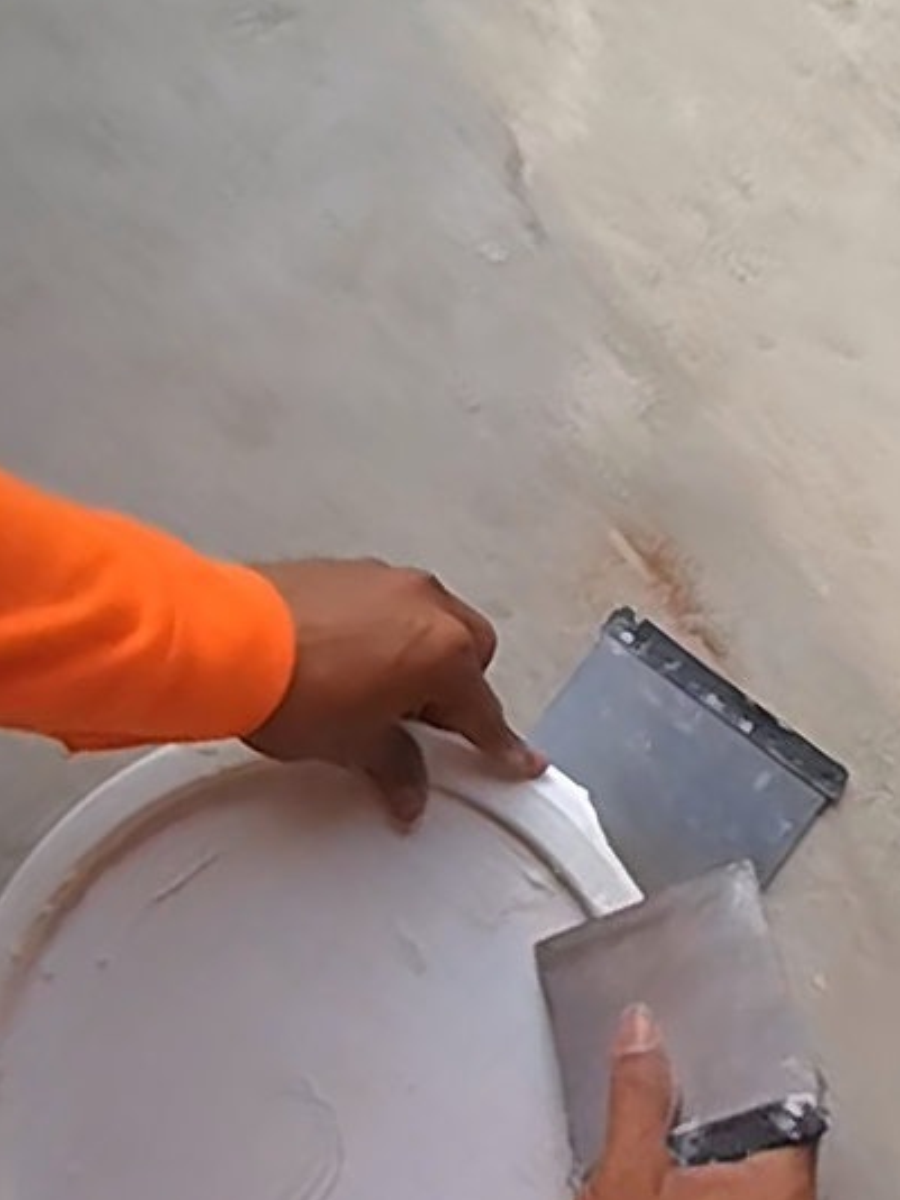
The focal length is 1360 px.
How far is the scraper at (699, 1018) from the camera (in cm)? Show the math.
Opposite edges: (671, 887), (722, 1164)
True size ≈ 10.8 cm
Apparent size = √((722 - 671)² + (1164 - 887)²) = 282 px
Depth = focal length × true size / apparent size = 1360 × 10.8 / 282 = 52.1 cm
